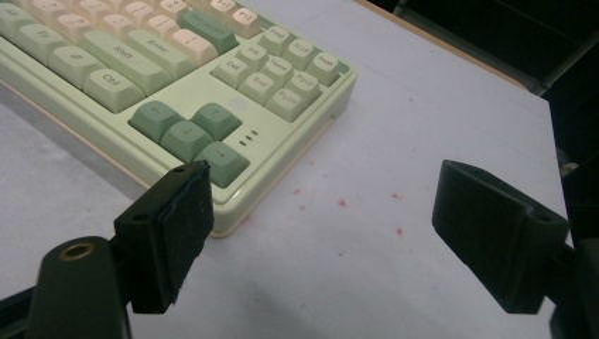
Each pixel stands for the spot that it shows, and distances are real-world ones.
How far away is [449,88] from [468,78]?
0.173 ft

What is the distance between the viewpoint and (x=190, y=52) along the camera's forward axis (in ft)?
0.589

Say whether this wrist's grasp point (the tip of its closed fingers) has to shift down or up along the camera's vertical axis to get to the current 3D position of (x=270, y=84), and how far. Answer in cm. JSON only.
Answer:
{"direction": "up", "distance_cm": 5.6}

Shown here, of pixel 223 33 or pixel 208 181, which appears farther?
pixel 223 33

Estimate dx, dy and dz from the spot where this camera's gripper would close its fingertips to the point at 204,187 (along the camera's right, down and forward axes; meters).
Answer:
(-0.036, -0.001, -0.023)

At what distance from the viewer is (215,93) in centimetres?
17.0

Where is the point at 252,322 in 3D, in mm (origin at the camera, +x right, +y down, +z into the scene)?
(-19, 63, 125)

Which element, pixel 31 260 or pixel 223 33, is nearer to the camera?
pixel 31 260

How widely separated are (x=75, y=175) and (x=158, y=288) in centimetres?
10.9

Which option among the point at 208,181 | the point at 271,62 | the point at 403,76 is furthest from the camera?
the point at 403,76

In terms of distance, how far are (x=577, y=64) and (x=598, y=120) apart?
27.9 centimetres

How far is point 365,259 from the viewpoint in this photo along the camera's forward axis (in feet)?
0.523

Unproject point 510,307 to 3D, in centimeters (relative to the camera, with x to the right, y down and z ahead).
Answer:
(4.9, 3.2, 7.0)

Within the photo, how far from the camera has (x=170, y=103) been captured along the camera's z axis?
15.7 cm

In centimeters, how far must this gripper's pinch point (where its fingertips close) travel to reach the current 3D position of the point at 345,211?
6.8

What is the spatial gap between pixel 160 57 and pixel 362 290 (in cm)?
16.1

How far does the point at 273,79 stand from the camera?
18.4 centimetres

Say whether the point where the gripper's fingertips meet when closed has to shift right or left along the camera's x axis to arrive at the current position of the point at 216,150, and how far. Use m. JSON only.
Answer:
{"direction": "left", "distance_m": 0.046}

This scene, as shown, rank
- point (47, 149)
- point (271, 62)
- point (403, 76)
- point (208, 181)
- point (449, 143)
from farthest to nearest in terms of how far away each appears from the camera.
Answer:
point (403, 76) → point (449, 143) → point (271, 62) → point (47, 149) → point (208, 181)

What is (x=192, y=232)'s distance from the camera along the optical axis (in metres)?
0.082

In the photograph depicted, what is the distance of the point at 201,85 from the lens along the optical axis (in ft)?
0.562

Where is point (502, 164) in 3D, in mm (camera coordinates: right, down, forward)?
(172, -4, 259)

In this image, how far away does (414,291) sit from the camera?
156 mm

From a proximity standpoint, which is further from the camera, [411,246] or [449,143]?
[449,143]

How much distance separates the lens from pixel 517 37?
1330 millimetres

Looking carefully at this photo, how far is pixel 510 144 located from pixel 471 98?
0.218ft

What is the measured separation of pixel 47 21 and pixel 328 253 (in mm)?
194
